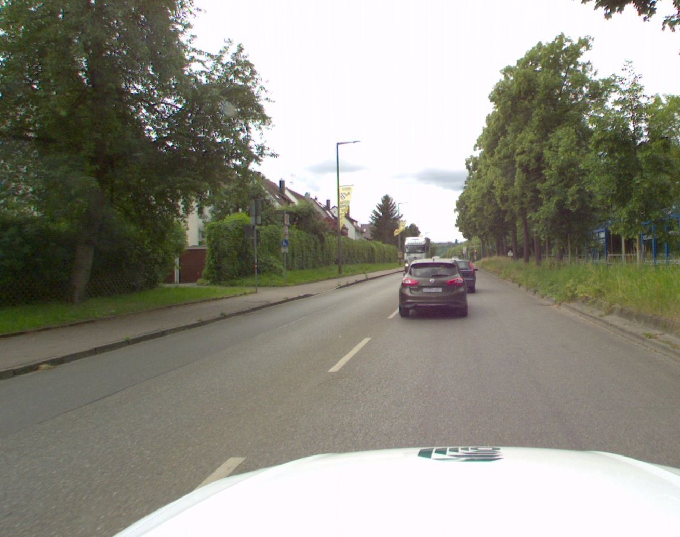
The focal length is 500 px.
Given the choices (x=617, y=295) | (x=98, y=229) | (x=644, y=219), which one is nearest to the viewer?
(x=617, y=295)

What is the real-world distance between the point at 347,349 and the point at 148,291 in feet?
51.6

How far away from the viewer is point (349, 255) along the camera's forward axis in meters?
55.4

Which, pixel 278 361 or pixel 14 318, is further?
pixel 14 318

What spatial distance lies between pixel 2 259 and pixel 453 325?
12.4 metres

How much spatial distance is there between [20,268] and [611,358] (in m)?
15.5

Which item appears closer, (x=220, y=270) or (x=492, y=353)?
(x=492, y=353)

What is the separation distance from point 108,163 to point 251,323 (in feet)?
23.6

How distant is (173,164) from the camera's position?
1701 cm

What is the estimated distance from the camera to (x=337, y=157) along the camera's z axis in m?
42.6

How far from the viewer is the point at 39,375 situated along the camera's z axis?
8.86 metres

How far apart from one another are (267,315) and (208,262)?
15.3 meters

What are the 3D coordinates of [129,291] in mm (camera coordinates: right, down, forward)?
(-7680, 841, 21690)

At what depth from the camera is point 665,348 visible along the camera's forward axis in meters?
6.95

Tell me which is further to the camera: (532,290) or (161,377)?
(532,290)

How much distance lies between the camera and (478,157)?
5372cm

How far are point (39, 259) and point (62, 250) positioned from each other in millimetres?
611

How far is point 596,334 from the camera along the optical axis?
9073mm

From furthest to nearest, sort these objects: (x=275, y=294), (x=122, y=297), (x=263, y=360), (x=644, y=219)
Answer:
1. (x=275, y=294)
2. (x=122, y=297)
3. (x=644, y=219)
4. (x=263, y=360)

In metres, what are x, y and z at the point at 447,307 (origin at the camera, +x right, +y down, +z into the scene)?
(2.72, 0.96, 12.22)

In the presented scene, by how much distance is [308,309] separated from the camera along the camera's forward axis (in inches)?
665

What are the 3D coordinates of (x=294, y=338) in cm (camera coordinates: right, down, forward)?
(-78, 137, 1057)

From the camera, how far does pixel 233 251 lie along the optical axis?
30.8m
